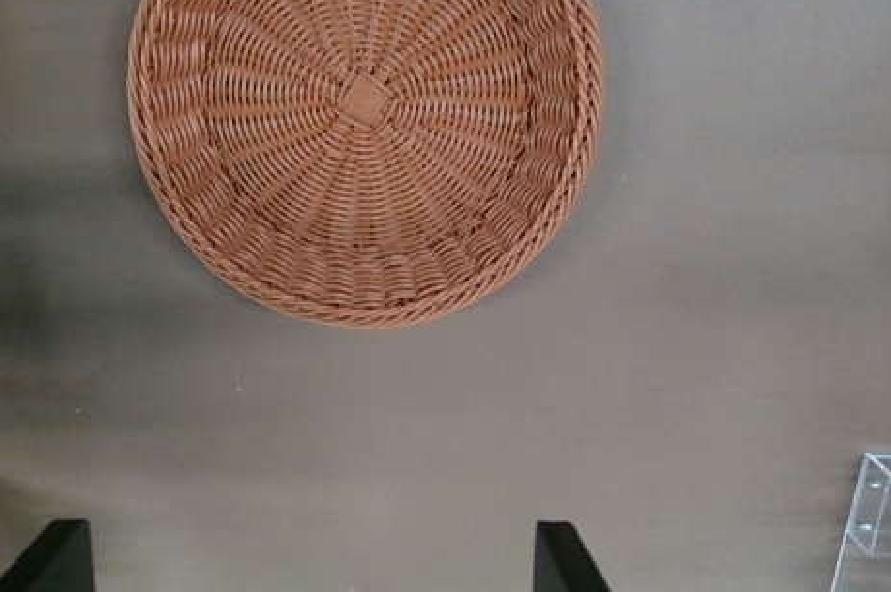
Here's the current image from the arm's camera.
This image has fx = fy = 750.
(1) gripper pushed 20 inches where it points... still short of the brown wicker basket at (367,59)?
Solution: No.
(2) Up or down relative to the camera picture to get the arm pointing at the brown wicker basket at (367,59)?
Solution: Up.
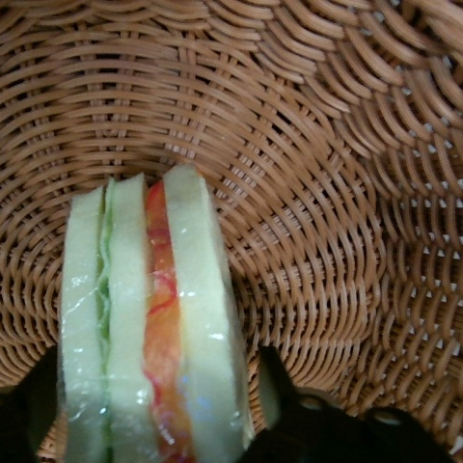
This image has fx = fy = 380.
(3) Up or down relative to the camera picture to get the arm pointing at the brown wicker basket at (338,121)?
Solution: Up.
